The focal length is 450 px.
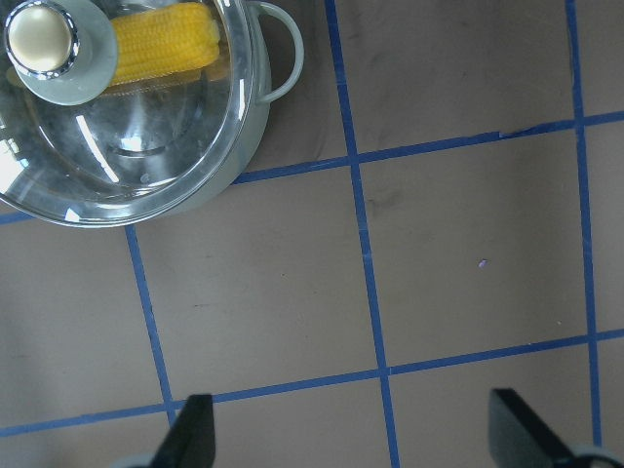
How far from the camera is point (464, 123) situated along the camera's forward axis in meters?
0.46

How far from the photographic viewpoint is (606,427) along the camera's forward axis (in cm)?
52.2

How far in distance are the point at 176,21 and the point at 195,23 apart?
14mm

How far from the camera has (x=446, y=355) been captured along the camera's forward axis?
50.2 cm

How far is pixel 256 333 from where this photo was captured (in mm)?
494

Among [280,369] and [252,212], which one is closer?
[252,212]

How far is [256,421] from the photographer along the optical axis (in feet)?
1.68

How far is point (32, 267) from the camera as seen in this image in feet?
1.56

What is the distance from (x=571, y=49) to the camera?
449mm

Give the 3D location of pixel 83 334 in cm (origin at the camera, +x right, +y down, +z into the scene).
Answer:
(-25.6, 11.3, 49.0)

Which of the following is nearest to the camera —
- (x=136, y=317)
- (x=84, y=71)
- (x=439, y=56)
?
(x=84, y=71)

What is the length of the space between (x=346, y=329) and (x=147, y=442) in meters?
0.26

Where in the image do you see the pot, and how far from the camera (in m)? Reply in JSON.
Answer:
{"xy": [249, 145], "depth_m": 0.409}

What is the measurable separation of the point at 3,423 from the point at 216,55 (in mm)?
474

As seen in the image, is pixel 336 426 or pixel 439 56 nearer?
pixel 439 56

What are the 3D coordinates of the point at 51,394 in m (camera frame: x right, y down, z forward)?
(-0.298, 0.183, 0.501)

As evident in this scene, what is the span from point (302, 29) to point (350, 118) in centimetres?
9.7

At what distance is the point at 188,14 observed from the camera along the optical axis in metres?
0.35
